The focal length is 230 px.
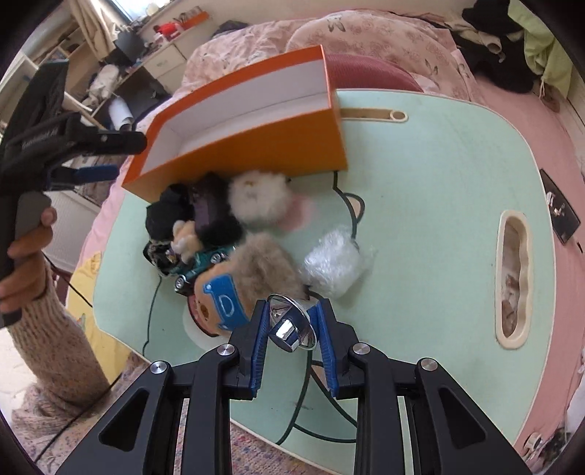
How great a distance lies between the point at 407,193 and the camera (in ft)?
0.533

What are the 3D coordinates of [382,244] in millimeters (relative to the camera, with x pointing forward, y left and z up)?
(158, -67, 4)

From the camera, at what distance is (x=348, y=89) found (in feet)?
0.728

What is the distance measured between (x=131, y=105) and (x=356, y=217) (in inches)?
83.40

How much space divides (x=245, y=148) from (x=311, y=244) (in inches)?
3.70

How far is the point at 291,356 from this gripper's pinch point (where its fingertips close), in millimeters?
50

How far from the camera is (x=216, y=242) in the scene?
18.6 centimetres

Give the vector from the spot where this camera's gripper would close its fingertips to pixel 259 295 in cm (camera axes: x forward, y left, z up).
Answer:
(1.4, 2.2, 0.7)

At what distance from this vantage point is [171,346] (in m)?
0.194

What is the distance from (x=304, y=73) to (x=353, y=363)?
0.927 feet

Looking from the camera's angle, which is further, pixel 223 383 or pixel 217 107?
pixel 217 107

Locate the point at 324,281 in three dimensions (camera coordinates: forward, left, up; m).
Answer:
(0.136, -0.020, -0.019)

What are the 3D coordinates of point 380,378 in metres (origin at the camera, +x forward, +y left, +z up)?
(0.061, -0.029, -0.042)

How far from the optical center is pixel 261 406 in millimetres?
148

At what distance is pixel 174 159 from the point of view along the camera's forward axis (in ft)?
0.568

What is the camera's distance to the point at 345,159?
0.575 ft

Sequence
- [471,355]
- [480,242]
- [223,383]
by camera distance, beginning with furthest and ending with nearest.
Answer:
1. [480,242]
2. [471,355]
3. [223,383]

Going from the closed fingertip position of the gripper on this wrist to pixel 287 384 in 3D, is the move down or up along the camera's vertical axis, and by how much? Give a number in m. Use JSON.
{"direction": "down", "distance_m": 0.065}

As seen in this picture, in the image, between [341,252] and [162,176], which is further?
[162,176]

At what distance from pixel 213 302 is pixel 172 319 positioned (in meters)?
0.093

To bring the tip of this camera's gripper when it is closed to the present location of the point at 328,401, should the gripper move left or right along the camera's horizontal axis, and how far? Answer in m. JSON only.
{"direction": "right", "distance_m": 0.025}

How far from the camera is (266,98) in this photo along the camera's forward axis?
0.236m

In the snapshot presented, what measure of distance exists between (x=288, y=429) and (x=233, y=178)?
22.3cm

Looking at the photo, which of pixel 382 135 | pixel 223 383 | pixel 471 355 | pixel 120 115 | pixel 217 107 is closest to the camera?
pixel 223 383

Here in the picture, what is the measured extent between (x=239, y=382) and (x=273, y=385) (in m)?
0.104

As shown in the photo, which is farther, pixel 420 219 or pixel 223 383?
pixel 420 219

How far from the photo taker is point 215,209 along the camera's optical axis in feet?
0.588
